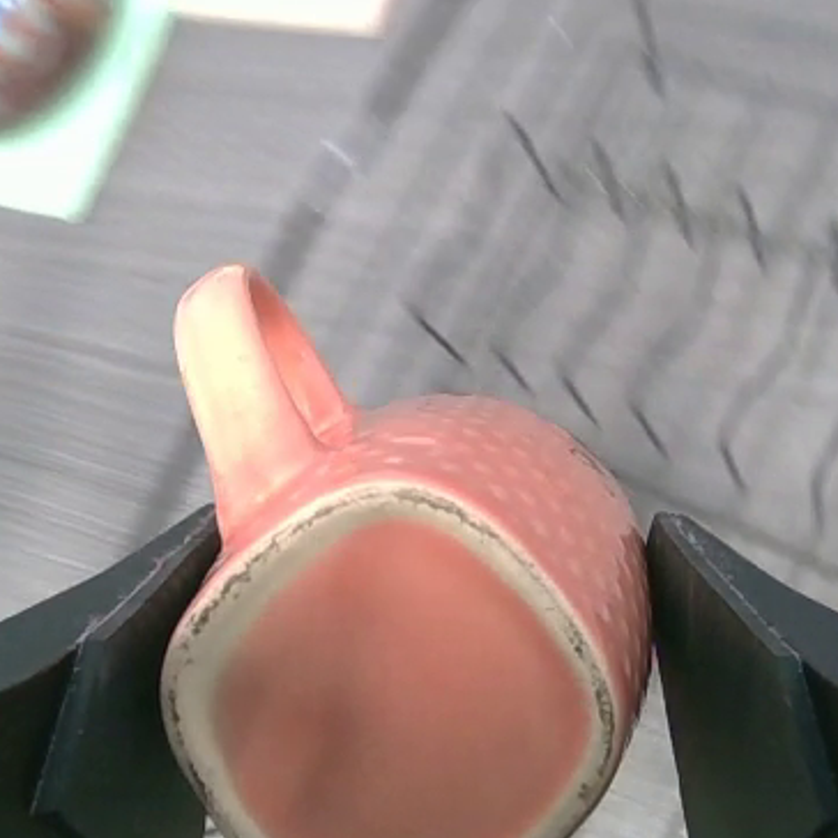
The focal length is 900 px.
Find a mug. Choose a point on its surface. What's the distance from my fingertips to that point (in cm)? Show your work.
Where the fingertips would meet: at (449, 531), depth: about 14.9 cm
Mug: at (408, 659), depth: about 9.8 cm
Ahead = object depth - fingertip depth = 9.8 - 14.9 = -5.1 cm
Right of the fingertips: about -0.3 cm
Down from the fingertips: about 0.8 cm
Total distance = sqrt(ahead^2 + right^2 + down^2) = sqrt((-5.1)^2 + (-0.3)^2 + 0.8^2) = 5.2 cm
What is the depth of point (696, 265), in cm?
38.1
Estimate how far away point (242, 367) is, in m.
0.12
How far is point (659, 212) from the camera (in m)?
0.39
